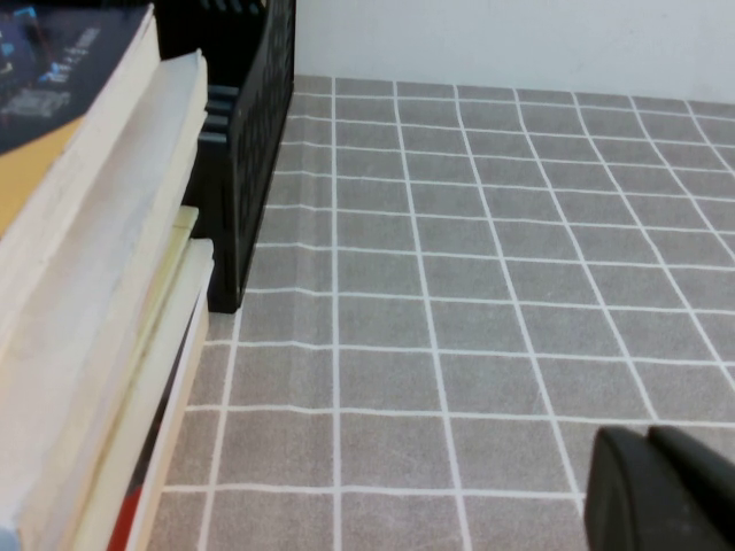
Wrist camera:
The point at (x=332, y=87) vs the point at (x=380, y=232), which is nearer the lens? Answer: the point at (x=380, y=232)
For this image, determine the depth of the point at (x=288, y=276). Answer: 382mm
How far into the scene is the point at (x=299, y=346), counting from the camera? Answer: 344mm
the point at (x=399, y=258) further than 820mm from cam
(yes/no) Answer: no
Could you check if the point at (x=306, y=522) is closer to the camera than 400mm? (yes/no) Answer: yes
Compute the depth of the point at (x=161, y=295) in camera coordinates. Answer: 260mm
how far between the point at (x=299, y=346) and the point at (x=306, y=522) Answer: 95mm
